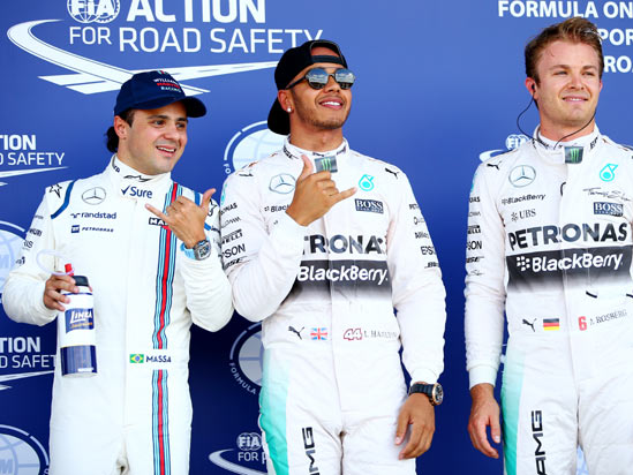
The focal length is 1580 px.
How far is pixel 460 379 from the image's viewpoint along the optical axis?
6.67 metres

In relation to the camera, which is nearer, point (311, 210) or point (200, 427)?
point (311, 210)

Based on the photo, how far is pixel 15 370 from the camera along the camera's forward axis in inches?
246

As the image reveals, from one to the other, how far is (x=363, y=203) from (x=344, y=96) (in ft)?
1.30

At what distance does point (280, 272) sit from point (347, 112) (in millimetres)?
914

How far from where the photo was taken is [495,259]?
5086 millimetres

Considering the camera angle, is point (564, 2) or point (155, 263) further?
point (564, 2)

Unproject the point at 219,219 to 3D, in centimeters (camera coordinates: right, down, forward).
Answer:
(-32, -6, 530)

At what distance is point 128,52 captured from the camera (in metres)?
6.56

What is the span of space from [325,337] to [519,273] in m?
0.69

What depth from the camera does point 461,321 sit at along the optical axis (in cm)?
670

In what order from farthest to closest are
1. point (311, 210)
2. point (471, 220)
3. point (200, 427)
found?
1. point (200, 427)
2. point (471, 220)
3. point (311, 210)

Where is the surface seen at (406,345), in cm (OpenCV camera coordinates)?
(27, 33, 483)

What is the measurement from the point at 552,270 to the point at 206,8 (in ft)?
7.74

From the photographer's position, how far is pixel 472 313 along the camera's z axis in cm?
503

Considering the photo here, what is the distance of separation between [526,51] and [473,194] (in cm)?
54

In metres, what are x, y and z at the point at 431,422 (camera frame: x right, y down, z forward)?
(0.33, 0.53, 4.56)

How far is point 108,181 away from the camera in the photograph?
17.4ft

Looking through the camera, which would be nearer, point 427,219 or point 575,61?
point 575,61

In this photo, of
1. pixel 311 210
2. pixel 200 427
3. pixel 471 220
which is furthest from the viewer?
pixel 200 427

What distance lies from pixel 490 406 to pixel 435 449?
1.85m

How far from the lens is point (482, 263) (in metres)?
5.08

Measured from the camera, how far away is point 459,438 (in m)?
6.63
